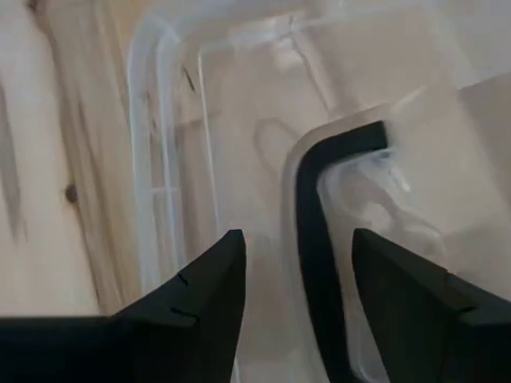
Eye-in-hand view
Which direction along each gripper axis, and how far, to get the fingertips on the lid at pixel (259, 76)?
left: 0.6 inches, then up: 1.9 inches, then forward: 2.6 inches
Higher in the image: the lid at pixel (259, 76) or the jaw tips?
the lid at pixel (259, 76)
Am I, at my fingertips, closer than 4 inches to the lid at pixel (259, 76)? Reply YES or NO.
YES
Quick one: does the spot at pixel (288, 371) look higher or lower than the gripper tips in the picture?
lower
